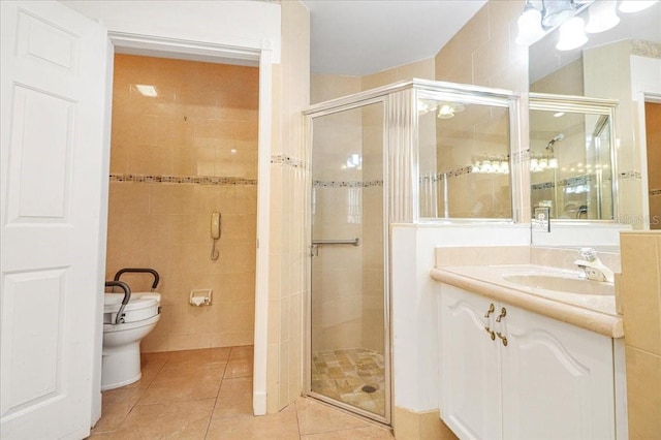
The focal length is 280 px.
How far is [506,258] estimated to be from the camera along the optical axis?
4.80 feet

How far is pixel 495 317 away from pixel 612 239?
0.62 meters

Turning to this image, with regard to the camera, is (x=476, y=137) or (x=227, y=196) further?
(x=227, y=196)

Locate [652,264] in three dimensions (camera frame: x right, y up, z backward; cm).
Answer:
(66, -9, -59)

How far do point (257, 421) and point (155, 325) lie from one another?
3.96 feet

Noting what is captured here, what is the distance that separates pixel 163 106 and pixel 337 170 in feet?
5.39

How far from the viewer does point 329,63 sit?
2.53 meters

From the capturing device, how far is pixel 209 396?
1.76 meters

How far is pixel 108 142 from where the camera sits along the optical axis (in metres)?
1.58

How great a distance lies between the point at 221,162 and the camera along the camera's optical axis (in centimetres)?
257

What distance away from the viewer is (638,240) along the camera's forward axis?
613mm

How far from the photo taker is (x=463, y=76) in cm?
204

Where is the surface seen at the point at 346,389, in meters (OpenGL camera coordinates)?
(0.10, -1.07, -1.79)

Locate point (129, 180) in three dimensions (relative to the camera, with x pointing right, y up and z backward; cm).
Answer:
(-170, 34, -240)

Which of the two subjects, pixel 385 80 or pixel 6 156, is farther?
pixel 385 80

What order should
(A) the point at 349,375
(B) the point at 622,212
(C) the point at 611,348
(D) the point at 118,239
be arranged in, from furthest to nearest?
(D) the point at 118,239
(A) the point at 349,375
(B) the point at 622,212
(C) the point at 611,348

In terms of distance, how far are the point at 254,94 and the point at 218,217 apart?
1194 mm

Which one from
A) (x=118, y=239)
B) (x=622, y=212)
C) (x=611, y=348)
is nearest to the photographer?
(x=611, y=348)

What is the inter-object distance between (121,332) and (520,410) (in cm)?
214

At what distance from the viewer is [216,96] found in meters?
2.58

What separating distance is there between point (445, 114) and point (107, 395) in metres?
2.77

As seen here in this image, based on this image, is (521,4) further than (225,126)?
No

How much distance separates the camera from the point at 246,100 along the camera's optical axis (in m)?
2.62
